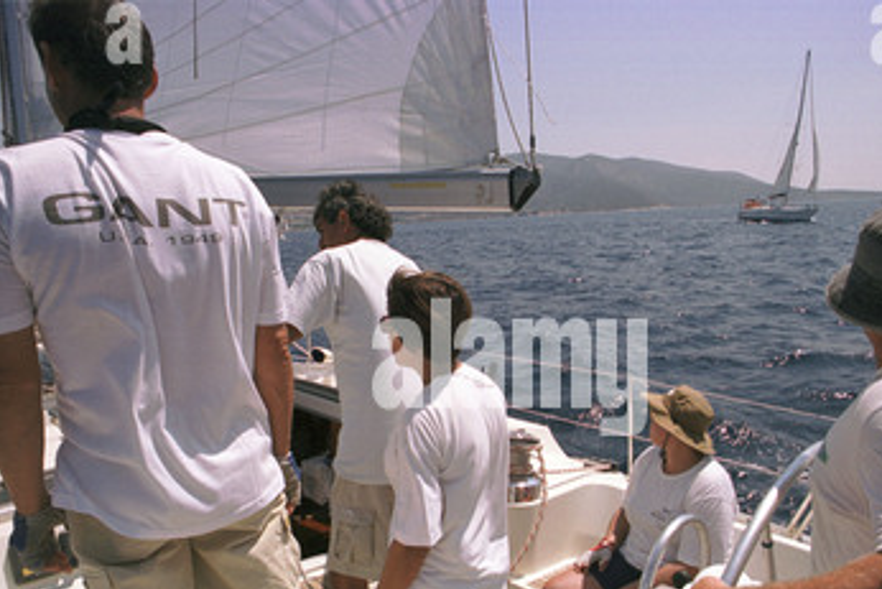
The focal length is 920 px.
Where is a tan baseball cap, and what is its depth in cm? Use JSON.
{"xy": [684, 416], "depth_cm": 289.6}
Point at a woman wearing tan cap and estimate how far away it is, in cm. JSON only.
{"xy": [638, 531], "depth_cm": 296.5}
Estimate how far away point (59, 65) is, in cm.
176.2
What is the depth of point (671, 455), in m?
2.939
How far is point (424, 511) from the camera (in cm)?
211.0
